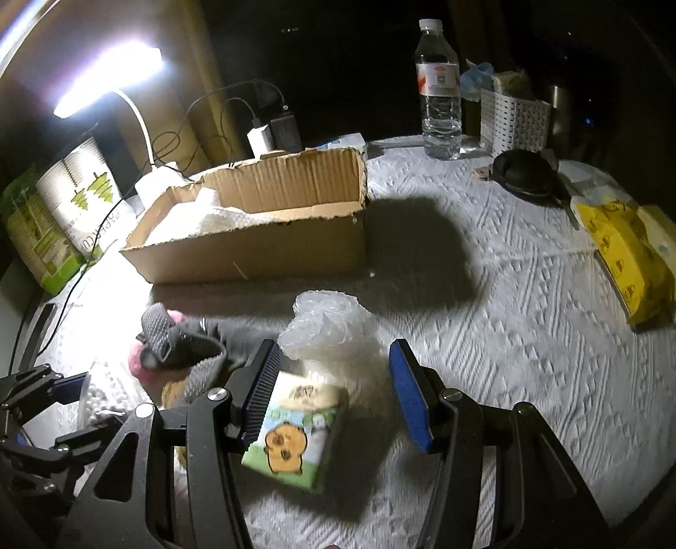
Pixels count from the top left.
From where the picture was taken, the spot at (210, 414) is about 0.066 m away.
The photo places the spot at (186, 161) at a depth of 0.509 m.
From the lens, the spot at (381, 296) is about 0.204 m away.
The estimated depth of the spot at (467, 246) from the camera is 0.222 m.
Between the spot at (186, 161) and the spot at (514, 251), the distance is 0.657 m.
